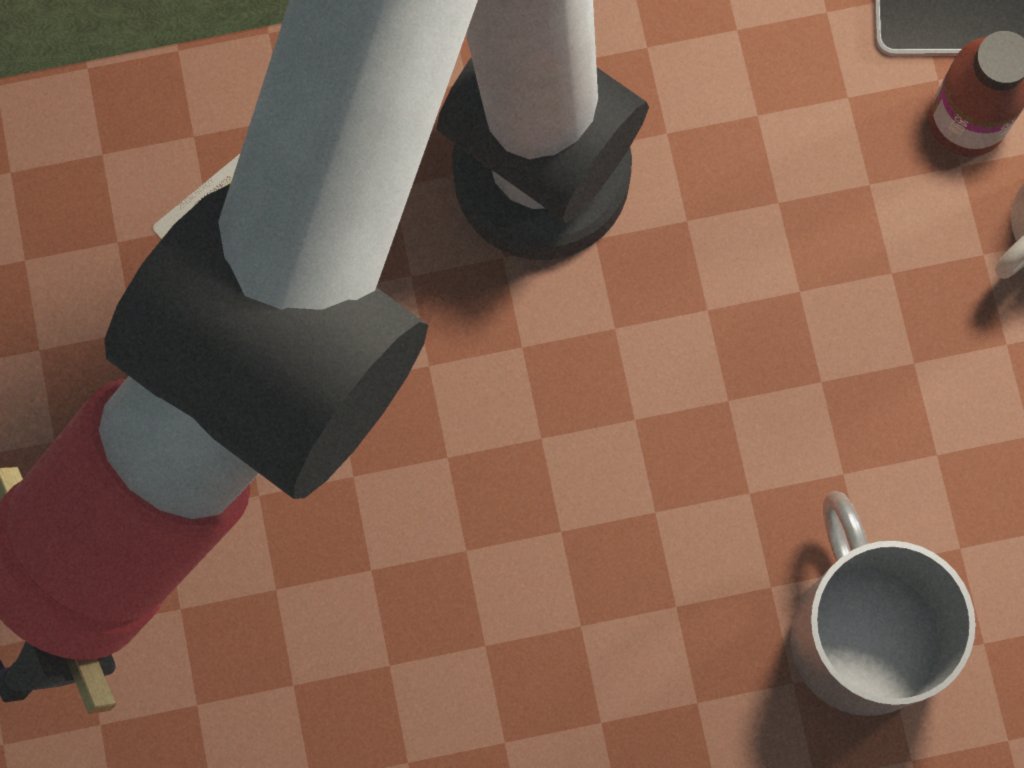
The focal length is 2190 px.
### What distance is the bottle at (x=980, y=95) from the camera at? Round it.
The camera is separated from the bottle at (x=980, y=95) by 122 cm.

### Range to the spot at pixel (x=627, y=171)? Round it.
The spot at pixel (x=627, y=171) is at a depth of 126 cm.

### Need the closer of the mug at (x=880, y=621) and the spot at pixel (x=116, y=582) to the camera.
From the camera's viewpoint, the closer of the mug at (x=880, y=621) and the spot at pixel (x=116, y=582) is the spot at pixel (x=116, y=582).

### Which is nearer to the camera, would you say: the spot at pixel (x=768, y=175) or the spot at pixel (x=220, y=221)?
Weighing the spot at pixel (x=768, y=175) against the spot at pixel (x=220, y=221) for camera distance, the nearer is the spot at pixel (x=220, y=221).

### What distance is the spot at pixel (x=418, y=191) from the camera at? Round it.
The image puts the spot at pixel (x=418, y=191) at a depth of 129 cm.

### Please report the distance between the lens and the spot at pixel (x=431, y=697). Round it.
The estimated depth of the spot at pixel (x=431, y=697) from the camera is 123 cm.

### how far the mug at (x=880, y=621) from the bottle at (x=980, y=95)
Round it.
The direct distance between the mug at (x=880, y=621) and the bottle at (x=980, y=95) works out to 30 cm.

